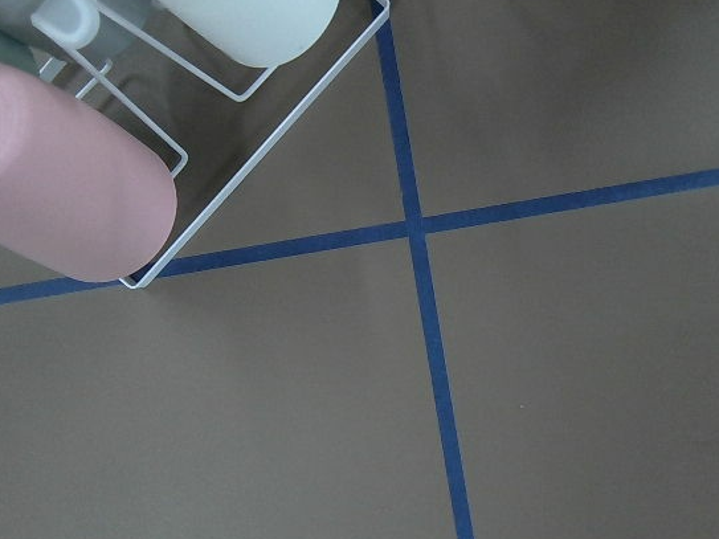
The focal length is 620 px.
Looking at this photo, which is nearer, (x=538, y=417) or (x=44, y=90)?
(x=44, y=90)

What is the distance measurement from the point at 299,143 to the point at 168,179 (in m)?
0.089

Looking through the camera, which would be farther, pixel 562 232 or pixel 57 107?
pixel 562 232

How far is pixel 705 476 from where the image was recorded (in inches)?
14.05

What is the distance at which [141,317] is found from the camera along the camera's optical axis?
0.373 metres

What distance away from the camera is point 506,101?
362 millimetres

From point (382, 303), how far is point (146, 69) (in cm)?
20.0

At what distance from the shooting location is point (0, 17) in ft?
0.773

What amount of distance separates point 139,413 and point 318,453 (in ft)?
0.366

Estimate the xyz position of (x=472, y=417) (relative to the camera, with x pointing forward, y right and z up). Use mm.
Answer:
(363, 66, -88)

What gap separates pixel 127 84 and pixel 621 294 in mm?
319

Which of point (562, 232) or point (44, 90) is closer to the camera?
point (44, 90)

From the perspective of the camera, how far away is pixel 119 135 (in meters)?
0.272

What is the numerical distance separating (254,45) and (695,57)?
0.838 ft

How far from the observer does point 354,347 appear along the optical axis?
366mm

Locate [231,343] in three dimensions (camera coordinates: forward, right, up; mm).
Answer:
(370, -77, -45)

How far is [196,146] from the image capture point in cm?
37.0

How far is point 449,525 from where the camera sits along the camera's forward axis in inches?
14.34

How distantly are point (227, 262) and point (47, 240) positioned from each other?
12.7 cm

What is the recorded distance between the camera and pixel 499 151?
1.188 feet

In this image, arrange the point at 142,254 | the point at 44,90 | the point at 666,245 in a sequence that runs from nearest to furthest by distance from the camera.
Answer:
the point at 44,90 → the point at 142,254 → the point at 666,245

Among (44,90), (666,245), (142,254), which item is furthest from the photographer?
(666,245)

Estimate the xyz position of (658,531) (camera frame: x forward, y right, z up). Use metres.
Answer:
(0.358, 0.174, -0.153)
